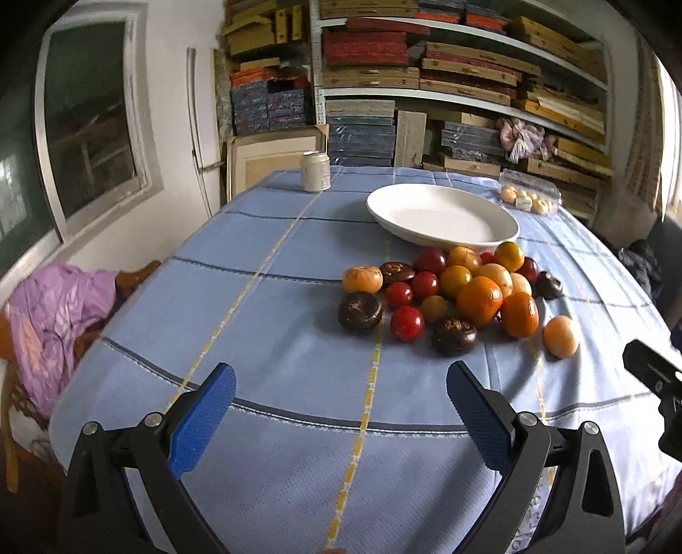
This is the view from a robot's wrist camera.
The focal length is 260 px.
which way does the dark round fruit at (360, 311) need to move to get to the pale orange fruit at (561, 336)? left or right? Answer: Right
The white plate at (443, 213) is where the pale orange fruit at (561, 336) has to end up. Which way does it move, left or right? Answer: Left
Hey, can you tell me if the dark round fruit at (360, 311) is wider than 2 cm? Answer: Yes
